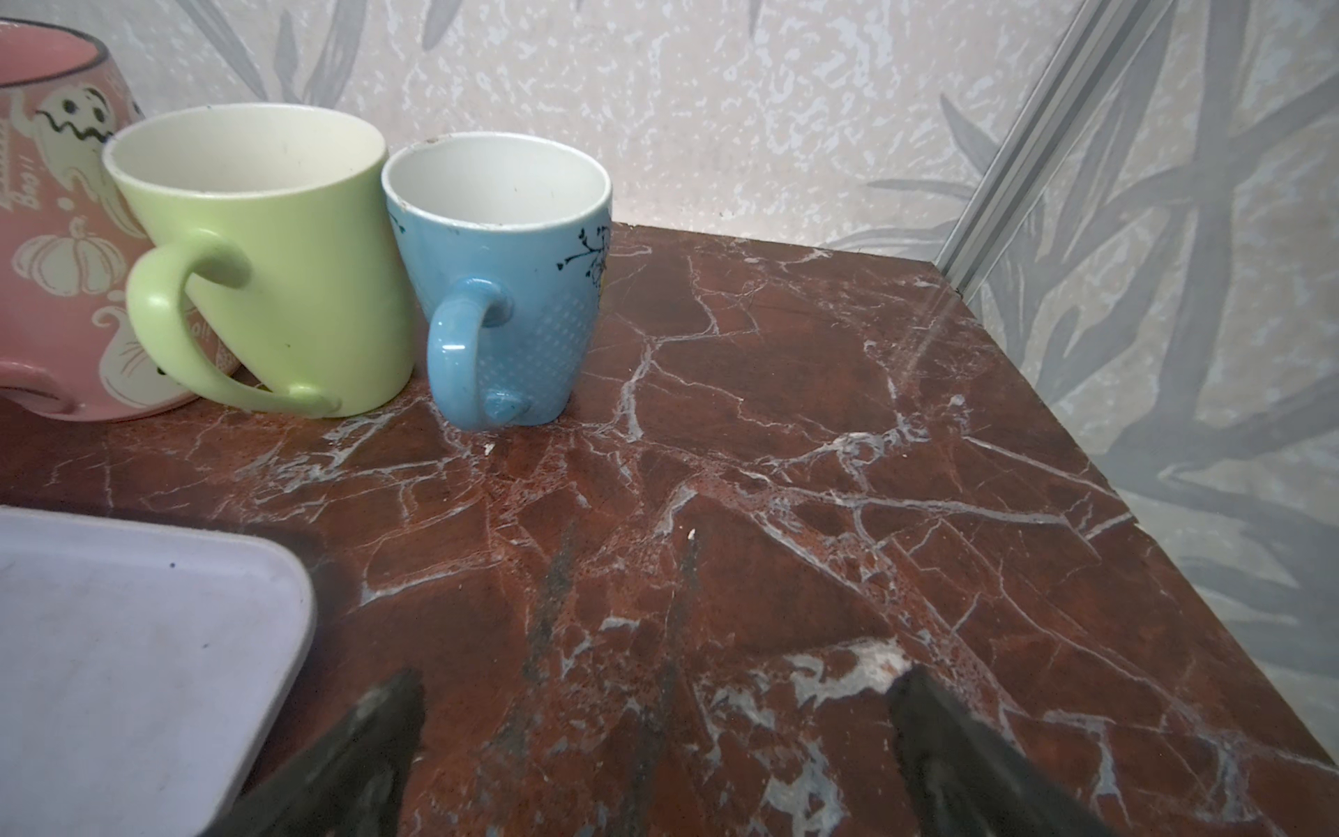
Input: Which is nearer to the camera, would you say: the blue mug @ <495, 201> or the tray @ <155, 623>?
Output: The nearer one is the tray.
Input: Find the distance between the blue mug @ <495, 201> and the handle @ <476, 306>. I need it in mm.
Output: That's roughly 88mm.
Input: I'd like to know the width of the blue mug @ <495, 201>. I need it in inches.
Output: About 2.8in.
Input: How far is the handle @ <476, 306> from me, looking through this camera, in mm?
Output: The handle @ <476, 306> sits about 144mm away.
